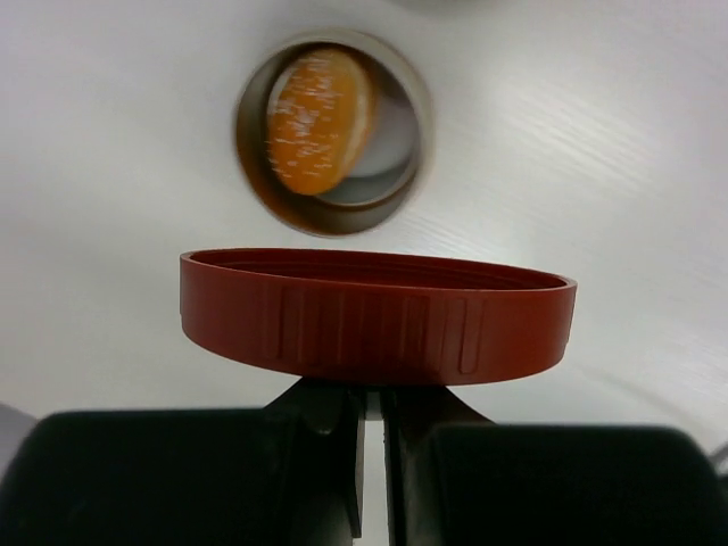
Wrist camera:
- which is deeper pixel (39, 312) or pixel (619, 322)
= pixel (39, 312)
- How far is pixel (560, 69) away from pixel (619, 322), in centimetres?
= 18.4
- Is pixel (701, 323) or is pixel (560, 69) the farther one from the camera?
= pixel (701, 323)
- what is distance of pixel (603, 74) to the camera
Report lengths in centimetres.
= 24.9
- In terms of distance from the camera, does pixel (660, 230) exceed pixel (509, 302)? Reply YES or NO.
= YES
